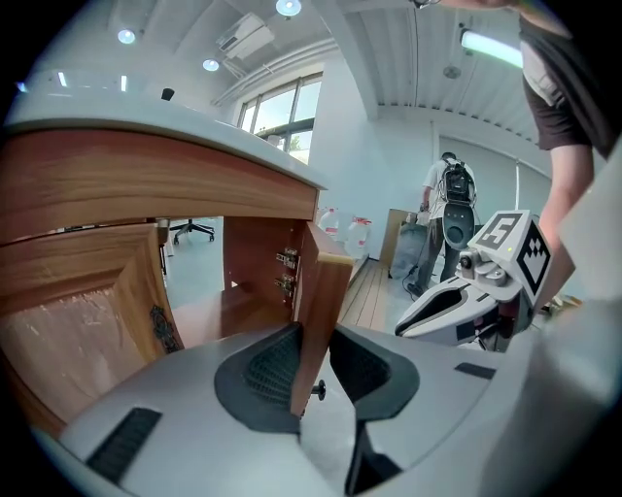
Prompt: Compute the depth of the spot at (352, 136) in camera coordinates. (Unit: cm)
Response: 232.9 cm.

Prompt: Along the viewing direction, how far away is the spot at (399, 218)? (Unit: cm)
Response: 218.7 cm.

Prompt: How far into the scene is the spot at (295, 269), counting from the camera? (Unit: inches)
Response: 14.4 in.

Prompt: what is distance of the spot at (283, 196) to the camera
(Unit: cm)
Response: 23.1 cm.

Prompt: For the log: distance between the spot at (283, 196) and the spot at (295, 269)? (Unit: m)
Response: 0.192 m.

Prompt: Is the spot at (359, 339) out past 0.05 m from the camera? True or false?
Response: True.

